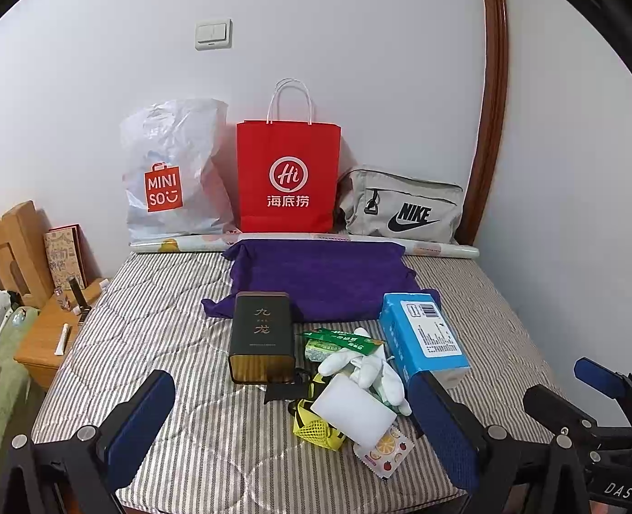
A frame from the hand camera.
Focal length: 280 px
Prompt: Which is nearer to us in this shot, the spot at (234, 205) or the spot at (335, 407)?
Response: The spot at (335, 407)

Prompt: Depth to the spot at (123, 276), please. Report lengths in cm.
Response: 49 centimetres

Prompt: the spot at (164, 353) or the spot at (423, 293) nearer to camera
Response: The spot at (164, 353)

